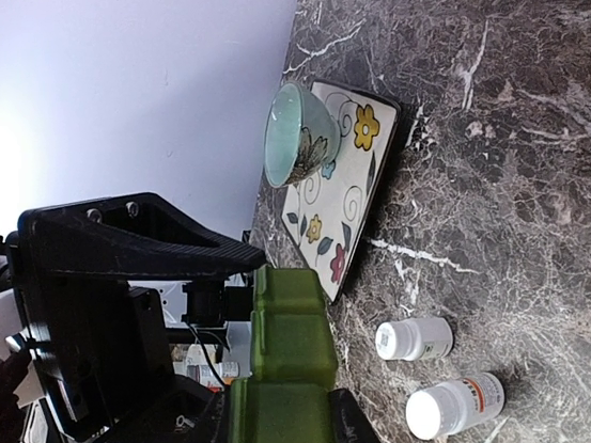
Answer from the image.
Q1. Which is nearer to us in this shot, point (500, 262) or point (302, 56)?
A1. point (500, 262)

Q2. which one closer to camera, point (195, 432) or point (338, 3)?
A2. point (195, 432)

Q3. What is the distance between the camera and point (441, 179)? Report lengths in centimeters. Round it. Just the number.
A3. 26

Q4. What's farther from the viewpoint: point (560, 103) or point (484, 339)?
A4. point (484, 339)

